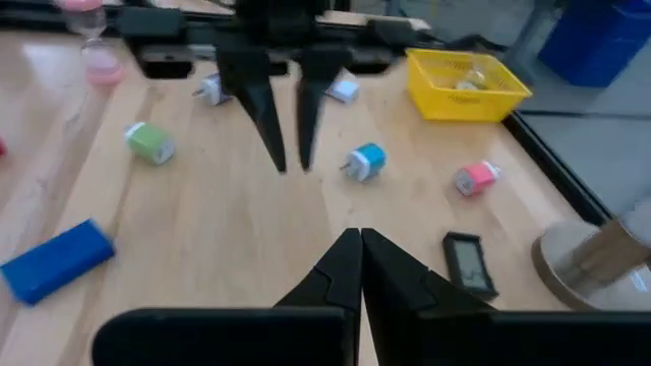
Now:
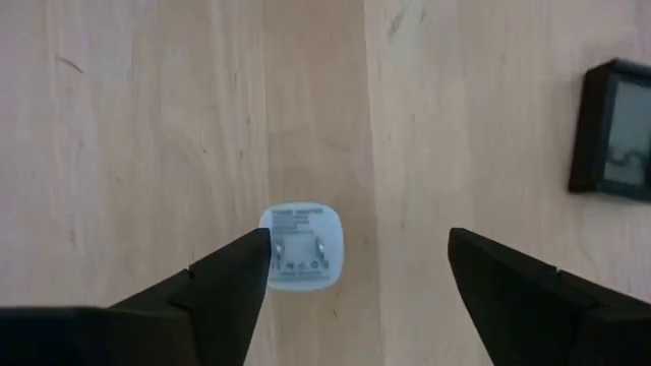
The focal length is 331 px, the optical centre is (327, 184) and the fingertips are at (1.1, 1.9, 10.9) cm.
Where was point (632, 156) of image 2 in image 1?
[474, 274]
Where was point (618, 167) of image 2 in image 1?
[470, 280]
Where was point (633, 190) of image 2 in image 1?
[482, 290]
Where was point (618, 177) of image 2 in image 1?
[472, 285]
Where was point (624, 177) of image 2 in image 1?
[475, 284]
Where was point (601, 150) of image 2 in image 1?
[458, 273]
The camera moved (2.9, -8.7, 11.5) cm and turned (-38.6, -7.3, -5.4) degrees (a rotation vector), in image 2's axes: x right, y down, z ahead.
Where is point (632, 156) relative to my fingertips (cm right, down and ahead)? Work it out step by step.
In image 1: (474, 274)
Lens distortion: small
Corrected for the turn = (474, 274) rotated by (38.6, 7.3, 5.4) degrees = (537, 57)
Parallax in y = 57 - 156 = -99 px
Pixels from centre = 57 - 184 = -127 px
Depth = (focal length × move down - pixels from centre × move ahead) / parallax = (331 × (-8.7) - (-127) × 11.5) / (-99) = (-2879.7 - (-1460.5)) / (-99) = -1419.2 / (-99) = 14.3 cm
Right of the camera ≈ 13.4 cm
Down from the camera ≈ -1.2 cm
Offset = (right, down, depth) - fingertips = (13.4, -1.2, 14.3) - (1.1, 1.9, 10.9) = (12.3, -3.1, 3.4) cm
Between the fingers? no
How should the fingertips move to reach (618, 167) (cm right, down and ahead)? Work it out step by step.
In image 1: (470, 280)
Lens distortion: small
Corrected for the turn = (470, 280) rotated by (38.6, 7.3, 5.4) degrees = (529, 63)
Parallax in y = 63 - 167 = -104 px
Pixels from centre = 63 - 184 = -121 px
Depth = (focal length × move down - pixels from centre × move ahead) / parallax = (331 × (-8.7) - (-121) × 11.5) / (-104) = (-2879.7 - (-1391.5)) / (-104) = -1488.2 / (-104) = 14.3 cm
Right of the camera ≈ 12.8 cm
Down from the camera ≈ -0.8 cm
Offset = (right, down, depth) - fingertips = (12.8, -0.8, 14.3) - (1.1, 1.9, 10.9) = (11.7, -2.7, 3.4) cm
Between the fingers? no
